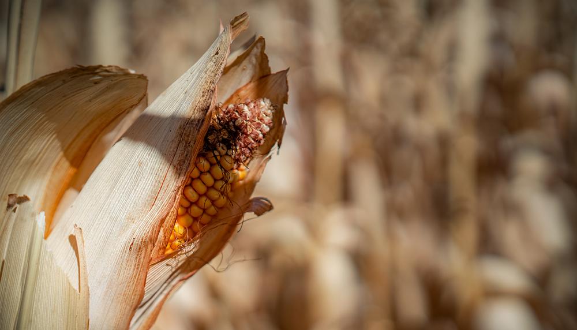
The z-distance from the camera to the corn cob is two hundred forty-nine millimetres.
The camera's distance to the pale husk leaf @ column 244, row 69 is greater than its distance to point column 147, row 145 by forty-two millimetres.
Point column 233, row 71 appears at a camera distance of two hundred seventy-one millimetres.
